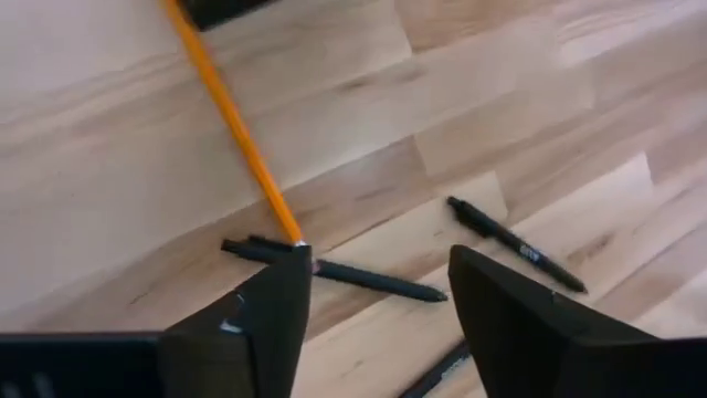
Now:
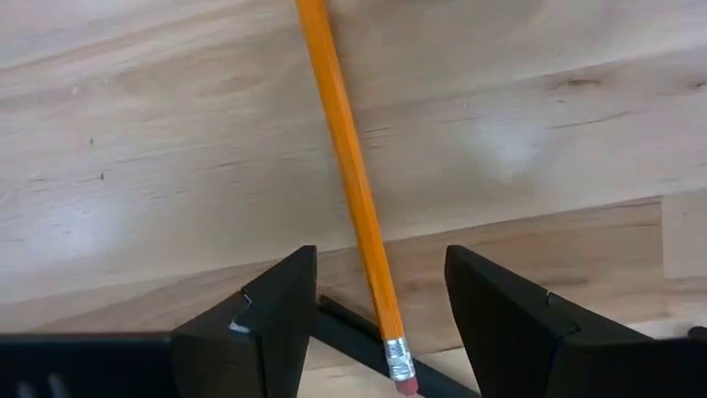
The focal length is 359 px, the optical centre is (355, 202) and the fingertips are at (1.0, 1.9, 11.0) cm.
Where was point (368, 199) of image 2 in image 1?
[264, 166]
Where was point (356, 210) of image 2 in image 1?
[258, 174]
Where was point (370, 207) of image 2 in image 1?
[266, 171]
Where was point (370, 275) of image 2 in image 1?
[278, 213]
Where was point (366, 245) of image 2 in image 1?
[271, 196]
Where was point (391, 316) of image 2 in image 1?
[296, 231]
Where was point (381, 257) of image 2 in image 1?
[281, 198]
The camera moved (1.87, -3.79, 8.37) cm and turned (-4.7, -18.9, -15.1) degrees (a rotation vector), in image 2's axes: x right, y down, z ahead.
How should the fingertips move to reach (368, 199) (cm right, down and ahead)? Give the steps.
In image 1: (264, 166)
Lens distortion: small
Without the rotation = (264, 166) rotated by (4.7, 18.9, 15.1) degrees = (399, 130)
Shift in y = 130 − 199 = -69 px
Pixels from centre = 130 − 202 = -72 px
Depth = (focal length × move down − pixels from centre × move ahead) / shift = (359 × (-3.79) − (-72) × 8.37) / (-69) = (-1360.61 − (-602.64)) / (-69) = -757.97 / (-69) = 11.0 cm
Right of the camera = (x − centre x) × depth / focal length = (368 − 355) × 11.0 / 359 = 0.4 cm
Down from the camera = (y − centre y) × depth / focal length = (199 − 202) × 11.0 / 359 = -0.1 cm
From the fingertips = (right, down, depth) − fingertips = (0.4, -0.1, 11.0) − (1.0, 1.9, 11.0) = (-0.6, -2.0, 0.0) cm
Is that point where the fingertips would close? no
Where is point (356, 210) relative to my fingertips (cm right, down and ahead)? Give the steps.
In image 1: (258, 174)
Lens distortion: small
Without the rotation = (258, 174) rotated by (4.7, 18.9, 15.1) degrees = (391, 137)
Shift in y = 137 − 210 = -73 px
Pixels from centre = 137 − 202 = -65 px
Depth = (focal length × move down − pixels from centre × move ahead) / shift = (359 × (-3.79) − (-65) × 8.37) / (-73) = (-1360.61 − (-544.05)) / (-73) = -816.56 / (-73) = 11.2 cm
Right of the camera = (x − centre x) × depth / focal length = (356 − 355) × 11.2 / 359 = 0.0 cm
Down from the camera = (y − centre y) × depth / focal length = (210 − 202) × 11.2 / 359 = 0.2 cm
From the fingertips = (right, down, depth) − fingertips = (0.0, 0.2, 11.2) − (1.0, 1.9, 11.0) = (-1.0, -1.7, 0.2) cm
Is that point where the fingertips would close? maybe
